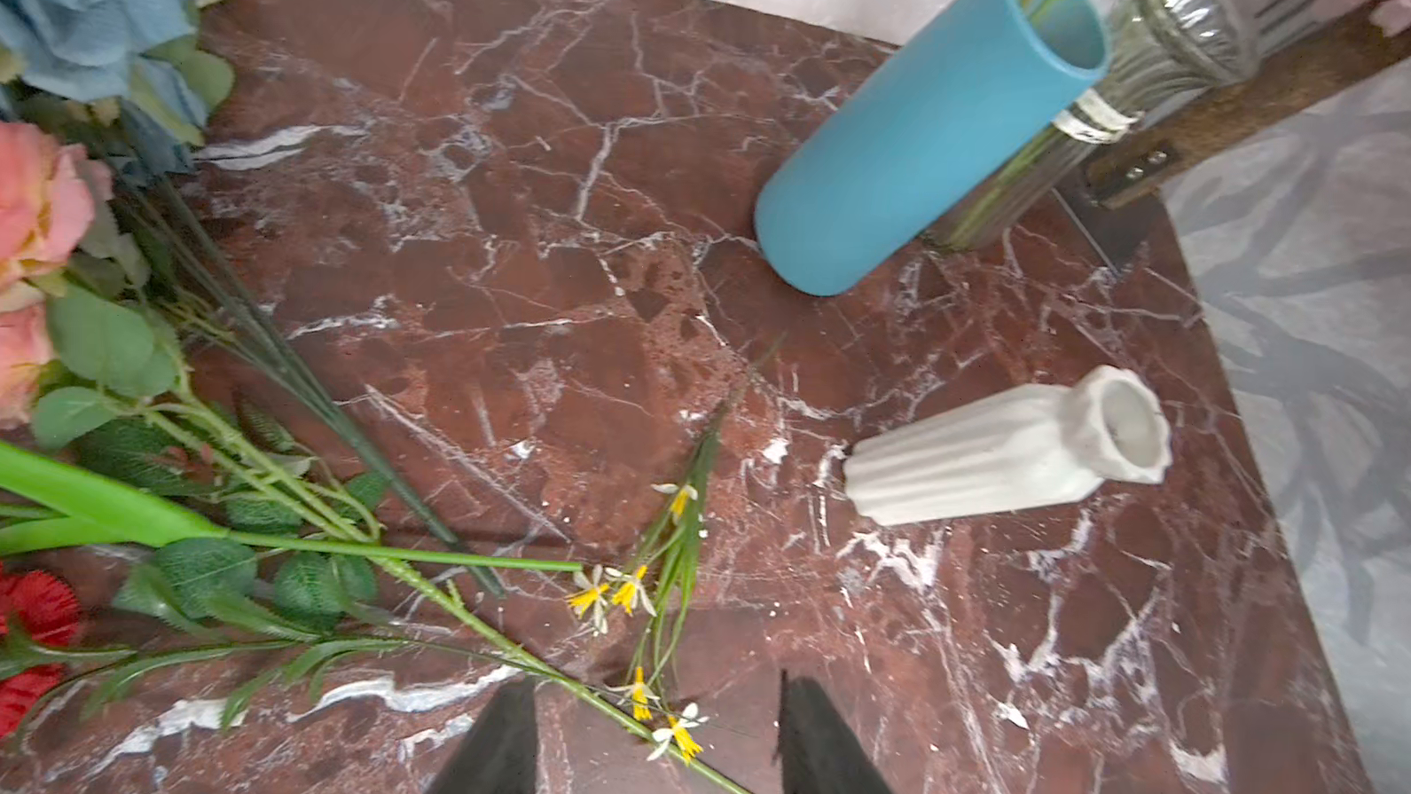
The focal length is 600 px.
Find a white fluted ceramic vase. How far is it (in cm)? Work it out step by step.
Location: (999, 449)
Opposite edges: (845, 489), (1164, 416)
Apparent size = sqrt((1164 - 845)**2 + (489 - 416)**2) = 327 px
Actual size ~ 18.1 cm
Distance from the camera = focal length * actual size / apparent size = 600 * 18.1 / 327 = 33.2 cm
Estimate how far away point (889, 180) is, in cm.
35.0
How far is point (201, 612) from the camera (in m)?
0.274
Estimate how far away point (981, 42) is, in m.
0.285
